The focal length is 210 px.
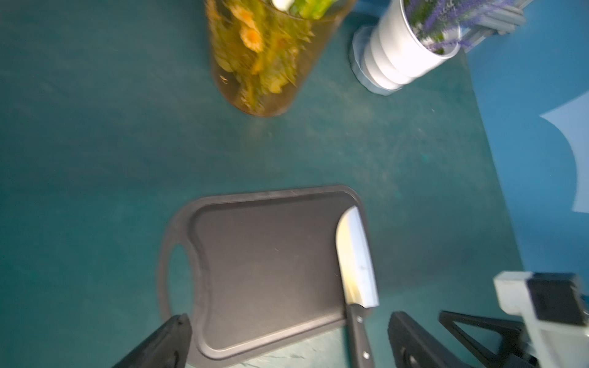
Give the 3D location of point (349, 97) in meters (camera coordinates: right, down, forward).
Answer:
(0.112, -0.177, 0.394)

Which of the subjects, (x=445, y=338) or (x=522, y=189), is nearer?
(x=445, y=338)

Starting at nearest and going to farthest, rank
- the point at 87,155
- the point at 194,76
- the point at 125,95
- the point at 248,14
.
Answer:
1. the point at 248,14
2. the point at 87,155
3. the point at 125,95
4. the point at 194,76

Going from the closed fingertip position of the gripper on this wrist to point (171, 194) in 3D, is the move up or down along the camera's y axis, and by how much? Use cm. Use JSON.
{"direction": "up", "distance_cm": 5.4}

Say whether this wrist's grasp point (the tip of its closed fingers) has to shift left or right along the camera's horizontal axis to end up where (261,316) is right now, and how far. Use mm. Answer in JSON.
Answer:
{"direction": "left", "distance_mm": 41}

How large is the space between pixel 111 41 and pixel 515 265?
2.808ft

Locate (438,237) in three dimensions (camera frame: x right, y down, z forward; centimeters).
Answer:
(29.4, 7.5, 41.0)

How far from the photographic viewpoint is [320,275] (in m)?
0.317

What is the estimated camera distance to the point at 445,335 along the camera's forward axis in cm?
37.6

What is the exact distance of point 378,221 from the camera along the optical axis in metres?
0.369

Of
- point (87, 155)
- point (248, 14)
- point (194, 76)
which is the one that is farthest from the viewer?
point (194, 76)

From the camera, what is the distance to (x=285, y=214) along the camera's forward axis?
0.315 m

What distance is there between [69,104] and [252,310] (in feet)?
1.088

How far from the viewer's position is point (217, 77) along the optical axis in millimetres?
300

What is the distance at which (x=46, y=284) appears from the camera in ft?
0.715

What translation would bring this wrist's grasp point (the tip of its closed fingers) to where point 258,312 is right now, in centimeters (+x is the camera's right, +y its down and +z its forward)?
(-4.4, 9.6, 18.5)

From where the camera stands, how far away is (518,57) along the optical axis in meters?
0.515

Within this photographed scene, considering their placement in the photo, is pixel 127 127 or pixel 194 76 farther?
pixel 194 76

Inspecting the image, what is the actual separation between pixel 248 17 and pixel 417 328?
252mm

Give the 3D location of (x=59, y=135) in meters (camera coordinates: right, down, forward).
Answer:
(-0.273, -0.068, 0.243)

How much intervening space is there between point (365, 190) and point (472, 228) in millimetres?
282

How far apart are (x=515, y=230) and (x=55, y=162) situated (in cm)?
85.5

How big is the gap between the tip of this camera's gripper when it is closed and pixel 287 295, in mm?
217

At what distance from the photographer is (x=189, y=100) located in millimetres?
297

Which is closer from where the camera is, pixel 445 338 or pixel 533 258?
pixel 445 338

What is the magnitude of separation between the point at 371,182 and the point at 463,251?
0.251 m

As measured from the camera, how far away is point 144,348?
7.1 centimetres
